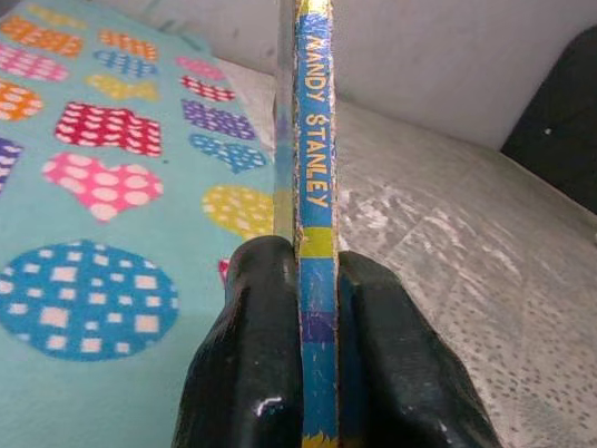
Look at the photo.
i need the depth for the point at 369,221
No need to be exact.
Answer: About 68 centimeters.
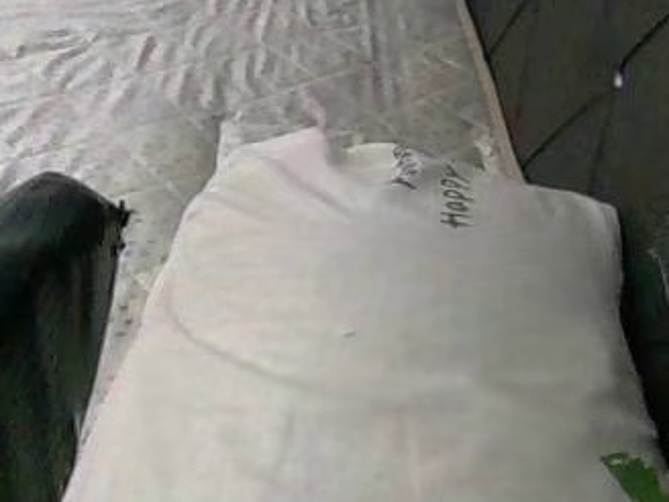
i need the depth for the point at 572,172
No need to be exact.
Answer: About 72 centimeters.
